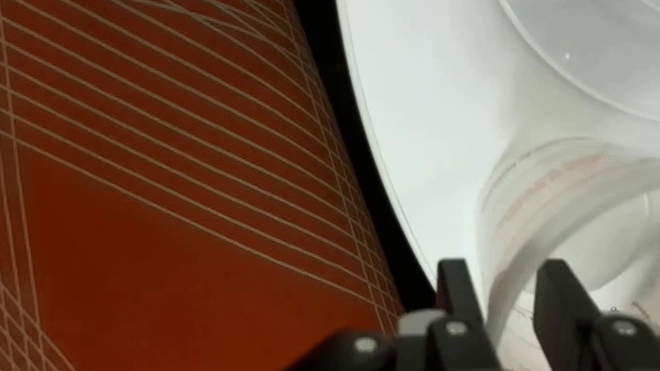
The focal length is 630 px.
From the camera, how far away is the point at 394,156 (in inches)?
9.36

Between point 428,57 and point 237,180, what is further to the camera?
point 237,180

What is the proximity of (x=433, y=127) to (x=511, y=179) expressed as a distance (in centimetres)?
3.5

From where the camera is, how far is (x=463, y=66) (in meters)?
0.227

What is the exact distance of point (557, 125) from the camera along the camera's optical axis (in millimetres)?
229

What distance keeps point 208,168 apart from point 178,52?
0.314 feet

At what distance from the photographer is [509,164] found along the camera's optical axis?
0.234m

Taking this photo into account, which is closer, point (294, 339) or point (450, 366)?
point (450, 366)

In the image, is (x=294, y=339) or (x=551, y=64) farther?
(x=294, y=339)

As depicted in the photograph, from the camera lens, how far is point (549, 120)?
0.750 ft

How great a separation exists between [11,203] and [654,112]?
51.2 centimetres

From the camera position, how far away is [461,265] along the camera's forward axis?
6.21 inches

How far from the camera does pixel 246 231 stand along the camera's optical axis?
0.561 m

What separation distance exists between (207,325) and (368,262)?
0.519 ft

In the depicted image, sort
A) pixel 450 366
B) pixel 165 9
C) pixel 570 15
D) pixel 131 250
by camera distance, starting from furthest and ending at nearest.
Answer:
pixel 131 250
pixel 165 9
pixel 570 15
pixel 450 366

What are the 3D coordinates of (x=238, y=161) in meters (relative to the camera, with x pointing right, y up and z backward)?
(-0.076, 0.019, -0.546)

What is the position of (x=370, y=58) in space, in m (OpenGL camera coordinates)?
(0.015, 0.045, -0.230)

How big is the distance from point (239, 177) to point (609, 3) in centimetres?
38.0

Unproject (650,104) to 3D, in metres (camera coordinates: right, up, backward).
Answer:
(0.116, 0.030, -0.223)

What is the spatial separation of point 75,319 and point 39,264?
0.188ft

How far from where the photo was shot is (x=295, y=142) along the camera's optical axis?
0.543 metres

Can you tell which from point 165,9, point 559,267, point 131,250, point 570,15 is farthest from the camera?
point 131,250

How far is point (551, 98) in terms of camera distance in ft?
0.743
